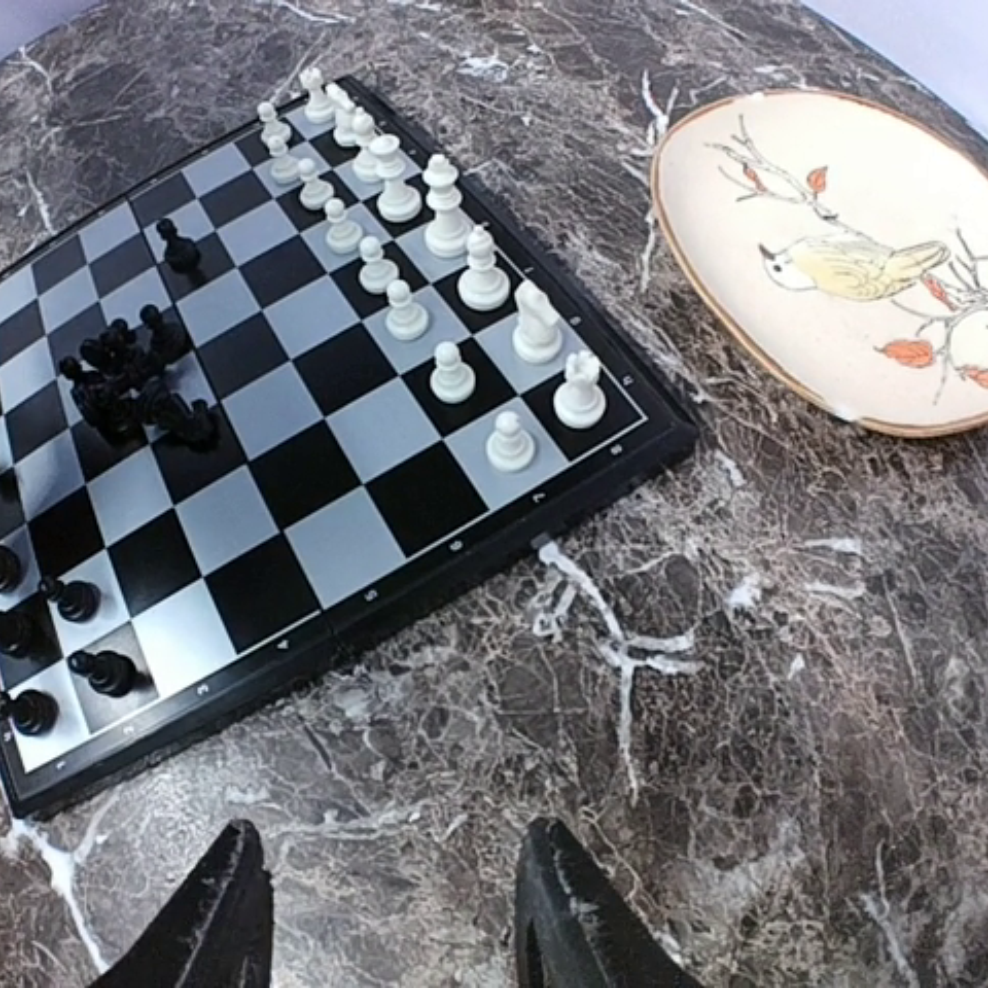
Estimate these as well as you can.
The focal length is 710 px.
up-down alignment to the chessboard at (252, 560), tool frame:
down 0.036 m
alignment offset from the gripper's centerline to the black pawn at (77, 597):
left 0.116 m; down 0.050 m
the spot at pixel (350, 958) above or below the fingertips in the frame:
below
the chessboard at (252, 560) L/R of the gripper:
left
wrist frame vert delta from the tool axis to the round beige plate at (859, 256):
up 0.074 m
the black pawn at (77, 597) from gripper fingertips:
0.186 m
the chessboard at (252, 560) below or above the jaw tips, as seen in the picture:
above
